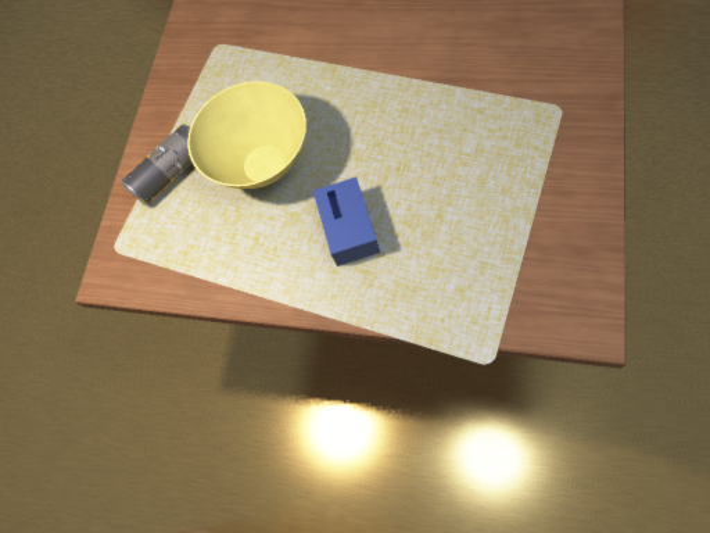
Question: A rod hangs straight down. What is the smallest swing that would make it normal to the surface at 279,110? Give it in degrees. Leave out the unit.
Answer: 60

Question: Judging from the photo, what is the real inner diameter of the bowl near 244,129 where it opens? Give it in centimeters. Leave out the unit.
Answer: 16.9

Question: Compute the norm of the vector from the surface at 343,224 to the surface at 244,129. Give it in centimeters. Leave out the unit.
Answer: 24.1

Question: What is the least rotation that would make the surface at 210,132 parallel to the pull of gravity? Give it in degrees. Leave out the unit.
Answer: 28

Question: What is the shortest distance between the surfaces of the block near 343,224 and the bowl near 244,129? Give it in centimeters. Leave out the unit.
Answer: 4.5

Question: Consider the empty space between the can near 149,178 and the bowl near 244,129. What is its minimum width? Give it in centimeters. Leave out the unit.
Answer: 3.1

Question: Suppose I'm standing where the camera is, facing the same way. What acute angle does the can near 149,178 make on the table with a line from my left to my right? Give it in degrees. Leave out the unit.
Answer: 46

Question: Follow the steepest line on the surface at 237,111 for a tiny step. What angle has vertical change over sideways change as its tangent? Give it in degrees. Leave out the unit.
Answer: 60

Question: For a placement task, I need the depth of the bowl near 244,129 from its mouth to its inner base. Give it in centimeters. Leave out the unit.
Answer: 8.7

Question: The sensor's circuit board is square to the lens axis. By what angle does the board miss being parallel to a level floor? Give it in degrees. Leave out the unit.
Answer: 23

